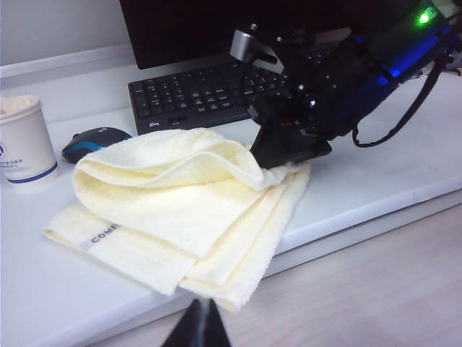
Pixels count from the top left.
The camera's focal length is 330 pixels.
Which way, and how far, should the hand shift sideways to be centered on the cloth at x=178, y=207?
Left by 0.045 meters.
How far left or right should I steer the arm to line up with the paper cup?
Left by 0.224 meters.
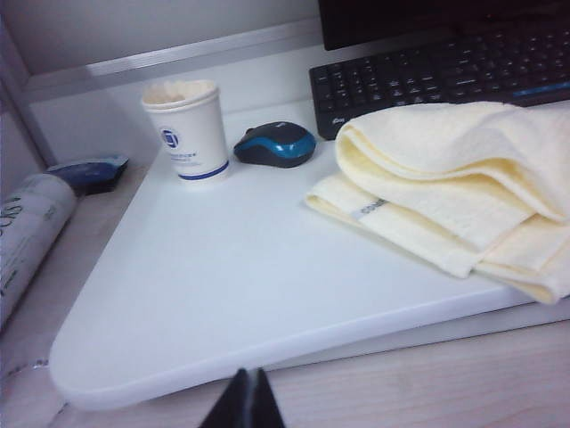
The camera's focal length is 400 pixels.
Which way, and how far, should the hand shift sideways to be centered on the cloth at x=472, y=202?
Right by 0.127 meters.
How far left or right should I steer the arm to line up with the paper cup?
Left by 0.091 meters.
